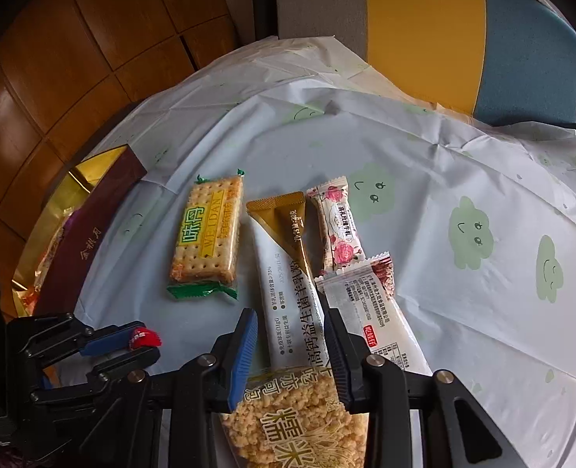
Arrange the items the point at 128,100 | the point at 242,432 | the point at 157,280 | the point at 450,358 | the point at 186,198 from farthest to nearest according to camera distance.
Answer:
the point at 128,100, the point at 186,198, the point at 157,280, the point at 450,358, the point at 242,432

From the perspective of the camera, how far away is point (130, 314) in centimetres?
16.4

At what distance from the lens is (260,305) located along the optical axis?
151 millimetres

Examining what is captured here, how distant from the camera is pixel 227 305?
0.156 metres

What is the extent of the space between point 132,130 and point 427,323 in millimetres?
625

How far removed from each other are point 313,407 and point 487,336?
0.411 ft

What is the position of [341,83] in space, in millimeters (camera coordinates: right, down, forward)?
(108, -310, 410)

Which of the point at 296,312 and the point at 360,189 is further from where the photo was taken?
the point at 360,189

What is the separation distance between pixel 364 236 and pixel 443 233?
0.064 metres

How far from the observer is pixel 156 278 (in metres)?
0.177

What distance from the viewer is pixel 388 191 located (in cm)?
18.2

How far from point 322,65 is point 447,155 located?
0.438 metres

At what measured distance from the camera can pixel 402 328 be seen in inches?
4.57

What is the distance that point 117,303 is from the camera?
0.173 m

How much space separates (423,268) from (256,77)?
1.433 ft

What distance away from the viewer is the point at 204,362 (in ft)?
0.230

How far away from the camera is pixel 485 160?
0.589 feet

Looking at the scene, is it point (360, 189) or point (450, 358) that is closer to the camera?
point (450, 358)

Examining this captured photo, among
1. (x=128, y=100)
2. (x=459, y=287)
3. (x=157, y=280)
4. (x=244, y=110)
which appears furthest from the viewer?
(x=128, y=100)

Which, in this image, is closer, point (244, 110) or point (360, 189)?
point (360, 189)

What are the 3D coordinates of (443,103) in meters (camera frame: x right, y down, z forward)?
(0.480, -0.419, 0.547)

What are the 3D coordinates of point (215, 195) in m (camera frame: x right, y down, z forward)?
(-0.058, -0.032, 0.185)

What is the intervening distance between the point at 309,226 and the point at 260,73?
38.8 centimetres
